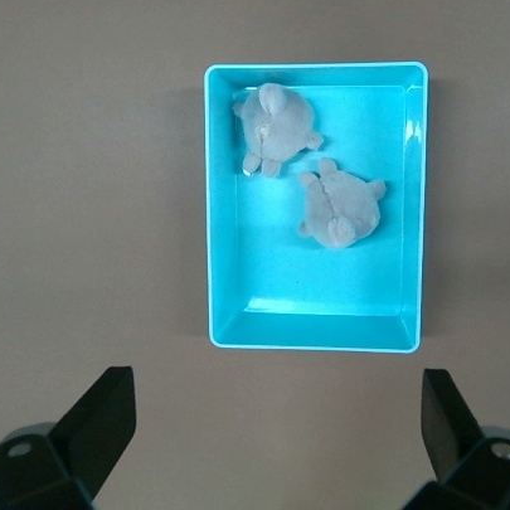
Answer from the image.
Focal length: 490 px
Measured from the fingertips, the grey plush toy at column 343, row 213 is 42.0 cm away.
